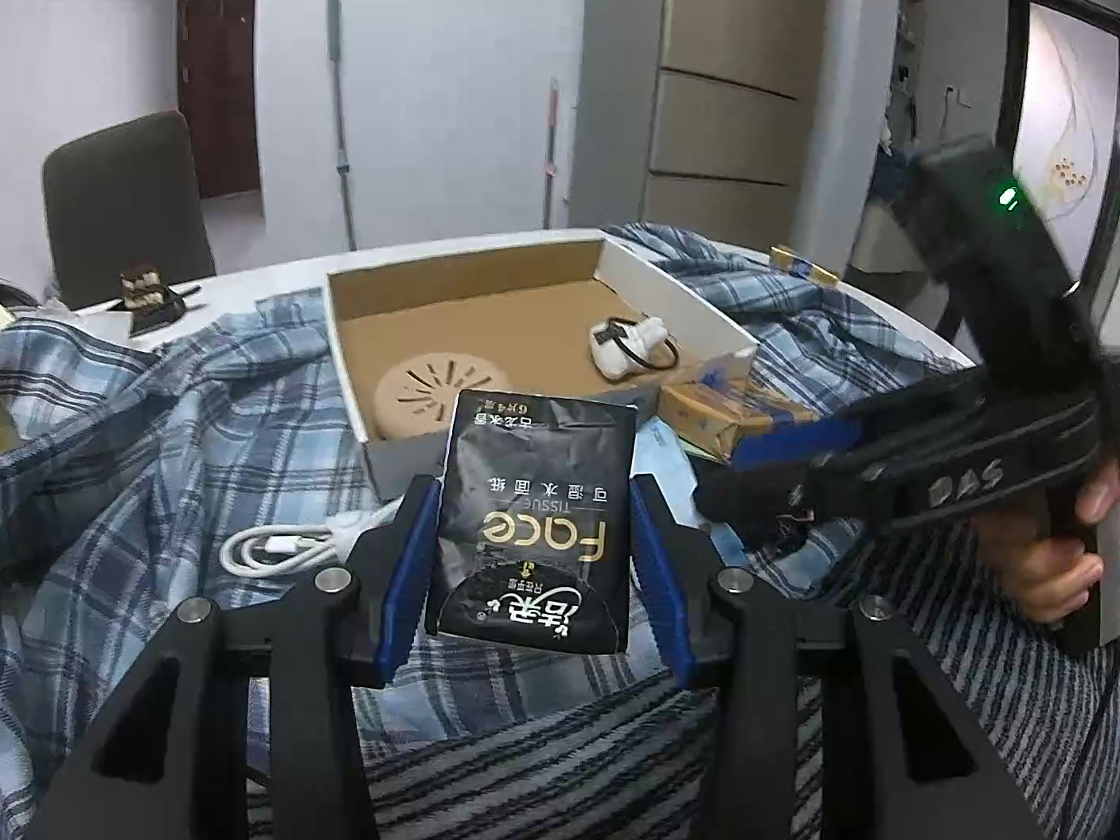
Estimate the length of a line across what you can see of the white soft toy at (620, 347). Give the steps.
Actual size ≈ 5.2 cm
Edges: (591, 355), (669, 336)
Apparent size = √((669 − 591)² + (355 − 336)²) = 80 px
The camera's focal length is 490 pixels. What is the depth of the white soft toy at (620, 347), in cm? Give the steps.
Distance from the camera = focal length × actual size / apparent size = 490 × 5.2 / 80 = 31.9 cm
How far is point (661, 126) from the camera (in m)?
0.99
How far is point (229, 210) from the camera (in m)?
3.11
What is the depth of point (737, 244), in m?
1.23
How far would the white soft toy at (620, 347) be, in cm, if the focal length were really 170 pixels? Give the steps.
Distance from the camera = focal length × actual size / apparent size = 170 × 5.2 / 80 = 11.1 cm
